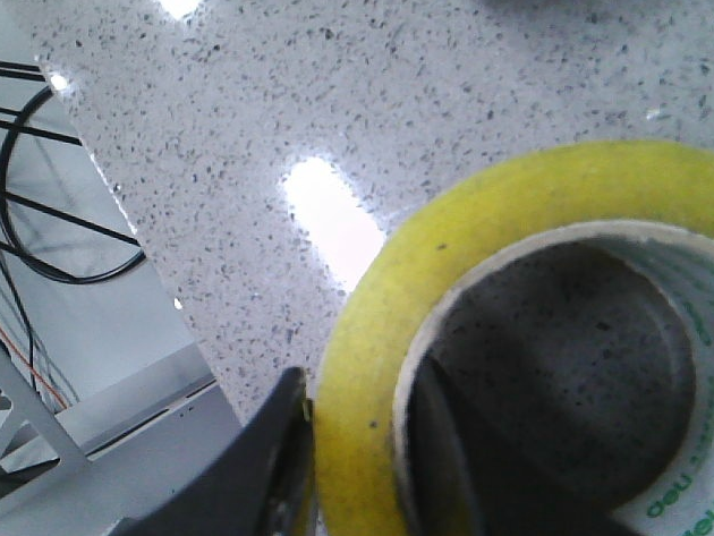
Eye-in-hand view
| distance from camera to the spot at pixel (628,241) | 109 mm |
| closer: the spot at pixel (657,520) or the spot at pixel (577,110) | the spot at pixel (657,520) |
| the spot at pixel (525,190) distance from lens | 96 mm |
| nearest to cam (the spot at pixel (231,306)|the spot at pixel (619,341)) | the spot at pixel (619,341) |
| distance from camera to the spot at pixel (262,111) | 189 mm |
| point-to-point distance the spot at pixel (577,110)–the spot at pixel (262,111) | 100 mm |
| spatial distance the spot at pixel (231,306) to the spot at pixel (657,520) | 134 mm |
